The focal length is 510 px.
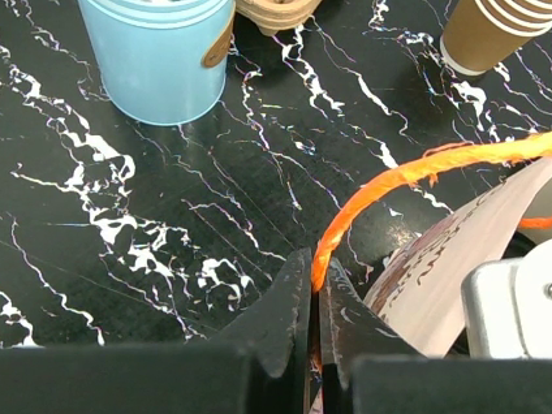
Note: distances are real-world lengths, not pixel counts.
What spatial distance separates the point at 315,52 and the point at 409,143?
0.13 meters

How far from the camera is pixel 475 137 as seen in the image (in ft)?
1.62

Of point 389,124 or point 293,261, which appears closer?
point 293,261

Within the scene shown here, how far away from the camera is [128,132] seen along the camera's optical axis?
439 millimetres

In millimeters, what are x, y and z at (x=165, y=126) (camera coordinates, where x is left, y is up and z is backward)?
(93, 69, -446)

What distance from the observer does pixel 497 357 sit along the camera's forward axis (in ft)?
0.44

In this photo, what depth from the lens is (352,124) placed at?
47.5cm

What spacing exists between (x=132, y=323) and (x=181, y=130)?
0.17m

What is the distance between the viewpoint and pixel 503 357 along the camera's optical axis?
0.13m

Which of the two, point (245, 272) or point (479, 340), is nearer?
point (479, 340)

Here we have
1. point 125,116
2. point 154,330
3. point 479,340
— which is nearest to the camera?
point 479,340

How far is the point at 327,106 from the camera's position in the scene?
0.48 meters

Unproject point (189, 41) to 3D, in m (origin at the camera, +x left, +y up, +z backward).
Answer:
(0.057, 0.110, -0.342)

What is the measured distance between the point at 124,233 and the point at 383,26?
326mm

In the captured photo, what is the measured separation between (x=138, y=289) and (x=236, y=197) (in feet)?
0.35

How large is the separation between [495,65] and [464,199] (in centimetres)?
16.5

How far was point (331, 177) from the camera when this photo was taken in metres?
0.46

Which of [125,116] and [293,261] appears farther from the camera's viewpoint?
[125,116]

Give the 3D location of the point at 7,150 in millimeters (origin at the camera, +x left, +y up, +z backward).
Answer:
(211, 45, -420)

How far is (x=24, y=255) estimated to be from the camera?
399 millimetres

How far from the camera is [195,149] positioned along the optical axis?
444 millimetres

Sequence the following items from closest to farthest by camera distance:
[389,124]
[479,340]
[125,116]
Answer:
[479,340]
[125,116]
[389,124]
